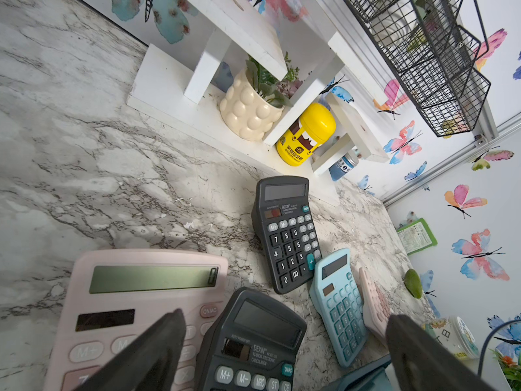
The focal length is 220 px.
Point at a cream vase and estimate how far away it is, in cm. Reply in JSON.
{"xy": [250, 116], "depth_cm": 37.3}
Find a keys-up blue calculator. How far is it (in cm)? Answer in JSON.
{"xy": [334, 295], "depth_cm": 34.9}
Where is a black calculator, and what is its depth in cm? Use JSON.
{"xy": [282, 222], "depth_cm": 31.1}
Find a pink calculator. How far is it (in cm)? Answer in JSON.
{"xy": [128, 286], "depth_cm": 17.2}
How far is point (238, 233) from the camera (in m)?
0.31
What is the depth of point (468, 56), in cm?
48.3
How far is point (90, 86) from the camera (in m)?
0.27
